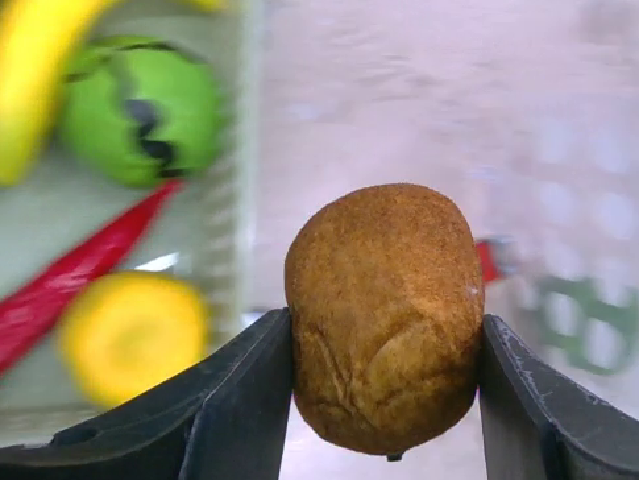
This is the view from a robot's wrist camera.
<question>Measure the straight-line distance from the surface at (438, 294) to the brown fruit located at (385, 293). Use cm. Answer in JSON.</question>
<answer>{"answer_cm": 1.2}</answer>
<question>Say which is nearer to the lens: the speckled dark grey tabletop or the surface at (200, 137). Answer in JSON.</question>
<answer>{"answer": null}</answer>
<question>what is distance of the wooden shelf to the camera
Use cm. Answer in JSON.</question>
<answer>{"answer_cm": null}</answer>
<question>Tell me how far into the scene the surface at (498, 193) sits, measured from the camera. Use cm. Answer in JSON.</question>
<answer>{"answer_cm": 45.4}</answer>
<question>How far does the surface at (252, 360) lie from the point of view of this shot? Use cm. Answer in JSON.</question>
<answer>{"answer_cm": 10.9}</answer>
